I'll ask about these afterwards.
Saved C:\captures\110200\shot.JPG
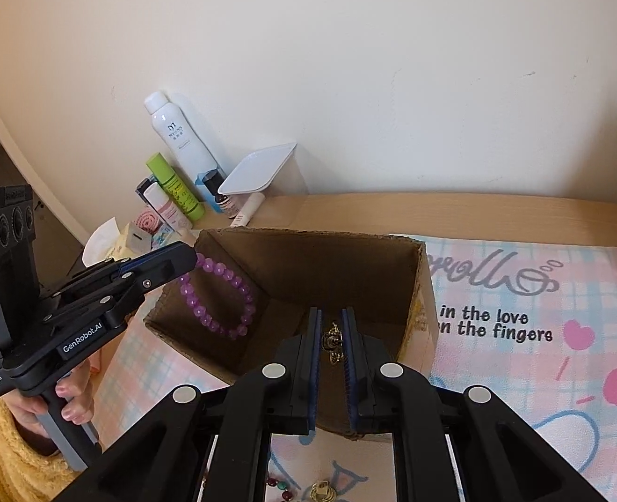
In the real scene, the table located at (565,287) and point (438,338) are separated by twelve centimetres, point to point.
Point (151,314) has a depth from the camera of eighteen centimetres.
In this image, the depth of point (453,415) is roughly six centimetres.
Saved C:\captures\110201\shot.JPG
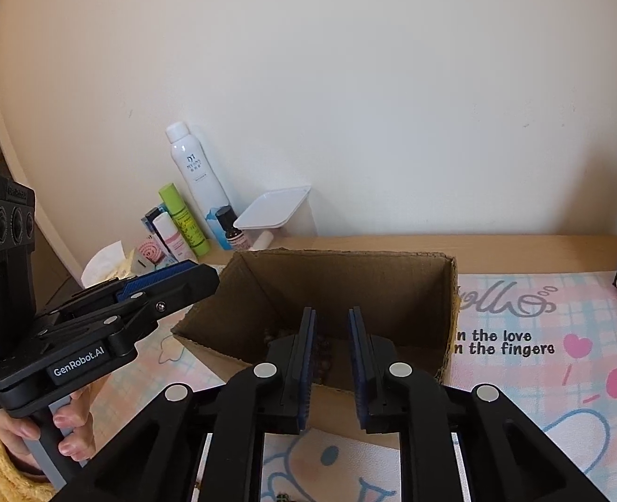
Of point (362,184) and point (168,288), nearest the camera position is point (168,288).
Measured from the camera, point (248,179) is forty-two centimetres away.
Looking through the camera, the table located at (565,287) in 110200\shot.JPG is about sixteen centimetres away.
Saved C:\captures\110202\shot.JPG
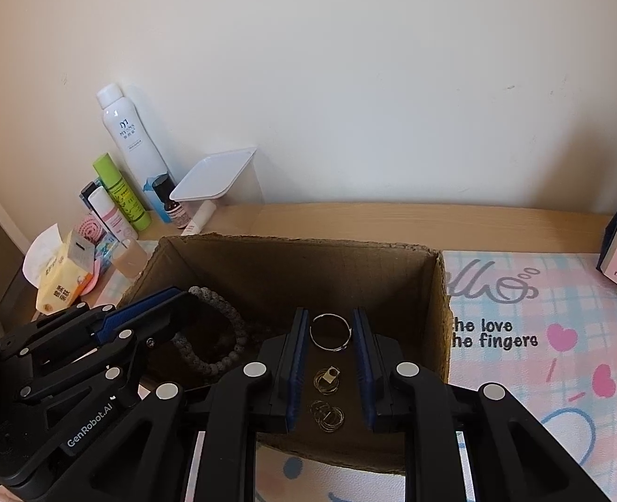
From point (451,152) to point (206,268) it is twenty-five centimetres.
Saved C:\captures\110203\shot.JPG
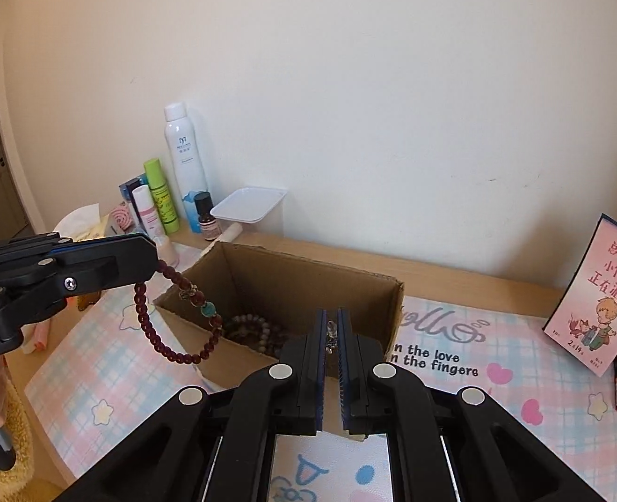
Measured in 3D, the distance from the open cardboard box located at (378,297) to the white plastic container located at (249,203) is twenty-six centimetres.
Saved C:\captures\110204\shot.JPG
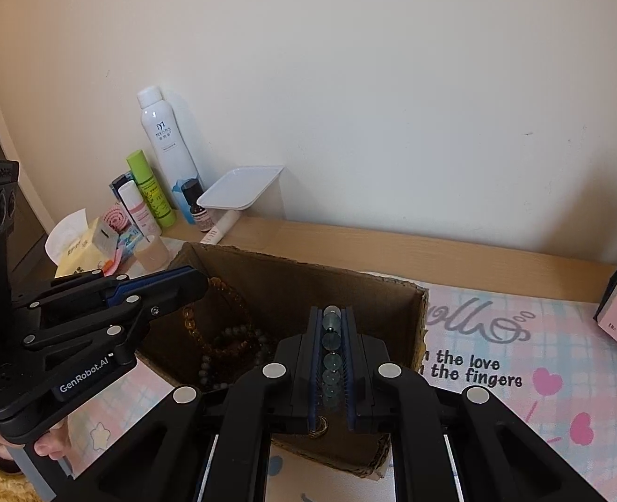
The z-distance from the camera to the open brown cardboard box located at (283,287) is eighteen centimetres.
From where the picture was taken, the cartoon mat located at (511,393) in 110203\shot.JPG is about twenty centimetres away.
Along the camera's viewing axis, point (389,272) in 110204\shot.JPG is twenty-nine centimetres out.
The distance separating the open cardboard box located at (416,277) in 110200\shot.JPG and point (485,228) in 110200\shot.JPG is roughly eighteen centimetres.
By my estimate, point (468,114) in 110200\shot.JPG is twenty-two centimetres from the camera.
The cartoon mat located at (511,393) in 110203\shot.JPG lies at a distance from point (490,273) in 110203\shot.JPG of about nineteen centimetres.
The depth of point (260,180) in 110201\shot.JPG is forty-one centimetres.
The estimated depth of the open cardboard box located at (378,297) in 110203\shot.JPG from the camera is twenty-one centimetres.
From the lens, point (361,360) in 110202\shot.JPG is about nine centimetres away.
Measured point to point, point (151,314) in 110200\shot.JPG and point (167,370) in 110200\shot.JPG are sixteen centimetres apart.
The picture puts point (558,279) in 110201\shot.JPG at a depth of twenty-one centimetres.
